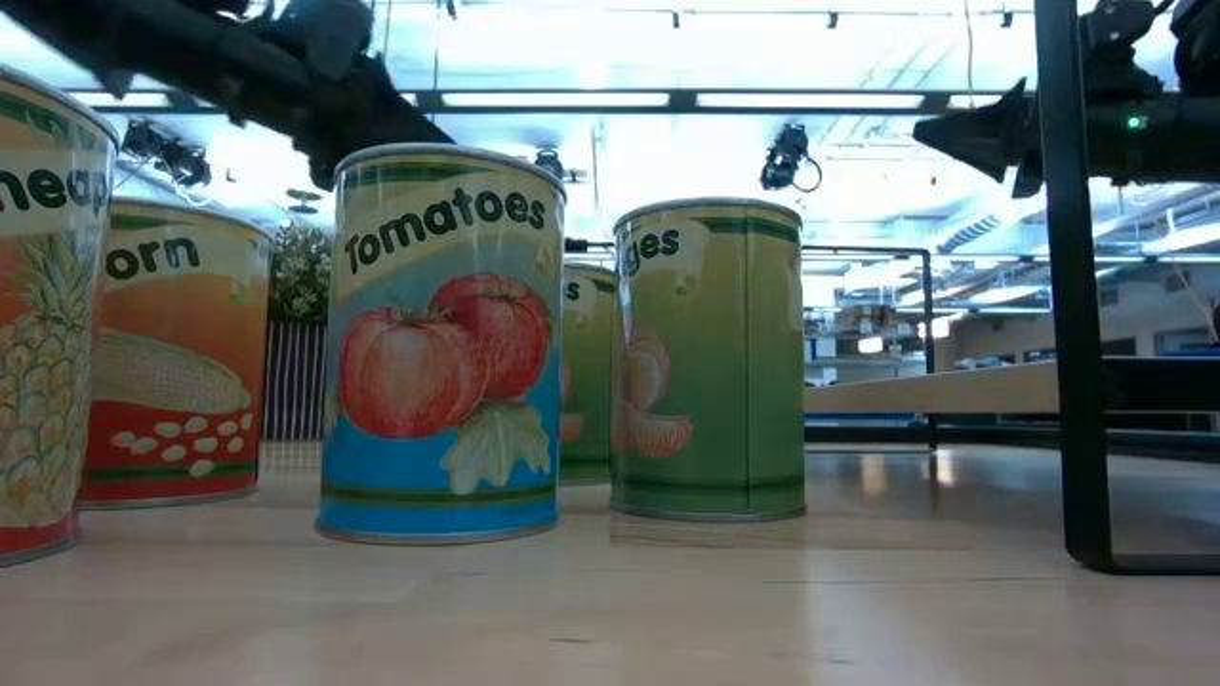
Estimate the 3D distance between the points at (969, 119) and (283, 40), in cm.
49.1
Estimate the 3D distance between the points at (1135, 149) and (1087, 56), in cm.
8.5
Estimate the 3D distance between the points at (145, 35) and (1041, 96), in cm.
54.5
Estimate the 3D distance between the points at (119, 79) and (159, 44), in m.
0.039
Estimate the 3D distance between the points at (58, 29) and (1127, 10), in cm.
67.1
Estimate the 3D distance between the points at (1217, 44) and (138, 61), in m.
0.681
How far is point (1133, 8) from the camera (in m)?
0.398
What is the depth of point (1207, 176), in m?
0.402
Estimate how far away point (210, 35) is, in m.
0.386
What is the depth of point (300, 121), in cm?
40.7
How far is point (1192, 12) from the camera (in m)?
0.422
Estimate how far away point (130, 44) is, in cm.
37.7
